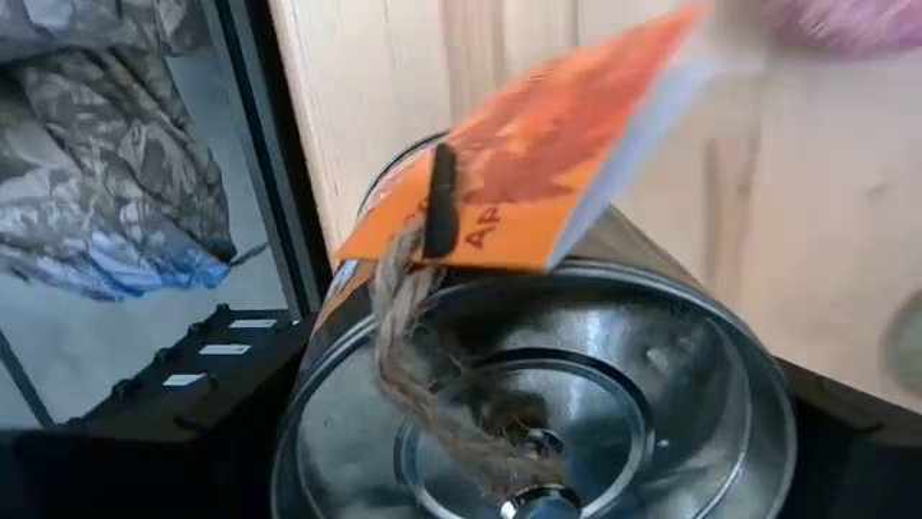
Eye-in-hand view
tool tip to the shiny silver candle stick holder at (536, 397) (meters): 0.034
